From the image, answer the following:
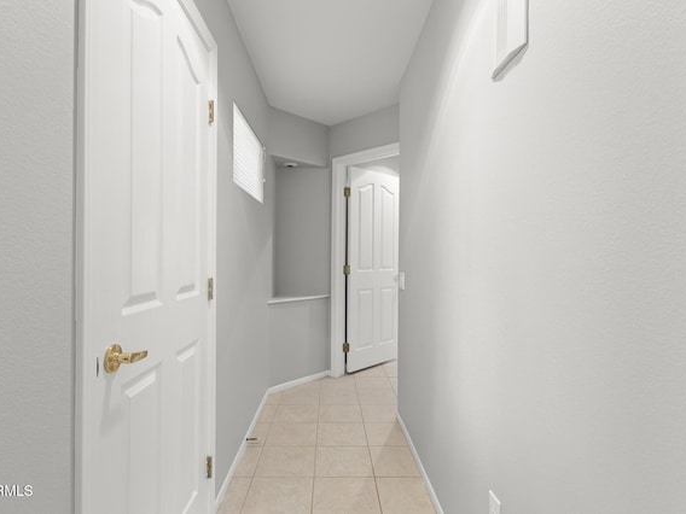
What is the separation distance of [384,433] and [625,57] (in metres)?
2.50

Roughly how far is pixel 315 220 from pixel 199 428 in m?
2.53

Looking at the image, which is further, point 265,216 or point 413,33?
point 265,216

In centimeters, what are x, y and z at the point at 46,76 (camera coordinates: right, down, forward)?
(-59, -36, 69)

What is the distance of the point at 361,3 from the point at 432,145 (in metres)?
0.87

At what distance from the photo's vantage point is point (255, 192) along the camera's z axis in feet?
8.82

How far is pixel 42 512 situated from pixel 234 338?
1.45m

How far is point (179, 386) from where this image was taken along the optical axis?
4.44 feet

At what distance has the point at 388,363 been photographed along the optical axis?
420 cm

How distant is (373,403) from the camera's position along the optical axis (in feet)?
10.1

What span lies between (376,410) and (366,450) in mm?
626

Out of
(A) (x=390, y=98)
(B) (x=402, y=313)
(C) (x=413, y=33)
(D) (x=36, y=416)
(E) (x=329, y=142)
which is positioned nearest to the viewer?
(D) (x=36, y=416)

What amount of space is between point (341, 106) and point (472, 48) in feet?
6.84

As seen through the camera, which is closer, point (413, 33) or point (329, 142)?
point (413, 33)

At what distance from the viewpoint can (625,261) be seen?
66cm

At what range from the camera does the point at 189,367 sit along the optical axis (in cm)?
145

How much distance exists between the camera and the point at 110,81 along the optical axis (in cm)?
90

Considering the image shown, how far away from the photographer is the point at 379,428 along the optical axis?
2624 mm

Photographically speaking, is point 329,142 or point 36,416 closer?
point 36,416

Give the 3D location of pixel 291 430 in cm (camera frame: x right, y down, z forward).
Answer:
(-37, 125, 257)

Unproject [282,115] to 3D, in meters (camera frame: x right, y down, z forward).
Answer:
(-0.58, -1.35, 3.38)

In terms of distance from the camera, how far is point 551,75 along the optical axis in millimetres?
874

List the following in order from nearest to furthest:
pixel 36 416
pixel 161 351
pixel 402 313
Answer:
pixel 36 416 < pixel 161 351 < pixel 402 313
